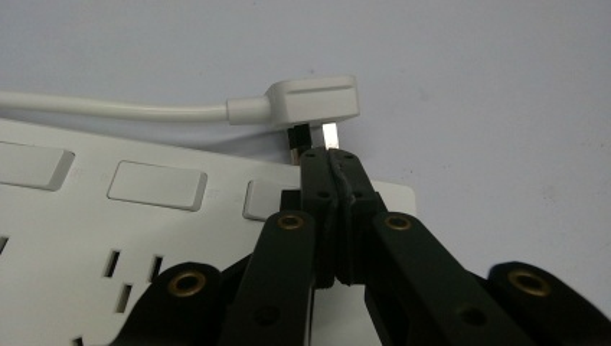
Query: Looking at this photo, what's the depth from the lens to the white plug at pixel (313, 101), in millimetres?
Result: 119 millimetres
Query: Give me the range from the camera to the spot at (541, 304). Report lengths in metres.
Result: 0.054 metres
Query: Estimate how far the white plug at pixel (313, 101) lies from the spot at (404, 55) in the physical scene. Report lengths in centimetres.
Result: 9.3 centimetres
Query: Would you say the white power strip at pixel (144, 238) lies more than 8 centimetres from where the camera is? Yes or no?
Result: Yes
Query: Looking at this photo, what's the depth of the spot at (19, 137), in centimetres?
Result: 10.5 centimetres
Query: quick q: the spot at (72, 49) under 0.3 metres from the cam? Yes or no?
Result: Yes
